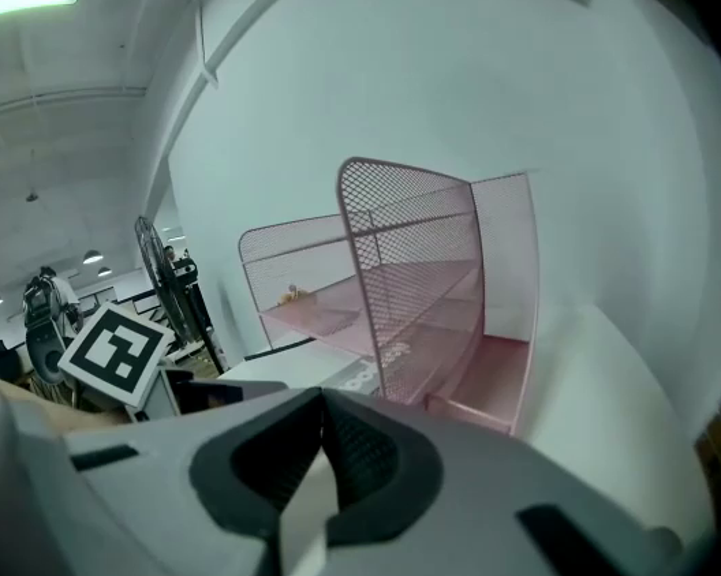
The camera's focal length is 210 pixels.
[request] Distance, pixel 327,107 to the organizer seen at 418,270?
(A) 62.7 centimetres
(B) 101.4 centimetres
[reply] (A) 62.7 centimetres
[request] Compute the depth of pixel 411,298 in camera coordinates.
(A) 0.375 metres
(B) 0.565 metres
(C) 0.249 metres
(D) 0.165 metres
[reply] (D) 0.165 metres
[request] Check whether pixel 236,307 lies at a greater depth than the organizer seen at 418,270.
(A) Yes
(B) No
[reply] (A) Yes
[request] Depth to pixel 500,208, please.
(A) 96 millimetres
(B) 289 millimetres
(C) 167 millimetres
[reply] (B) 289 millimetres
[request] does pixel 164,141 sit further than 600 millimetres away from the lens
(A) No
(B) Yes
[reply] (B) Yes
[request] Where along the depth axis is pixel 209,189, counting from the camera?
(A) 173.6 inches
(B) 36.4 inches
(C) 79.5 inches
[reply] (B) 36.4 inches
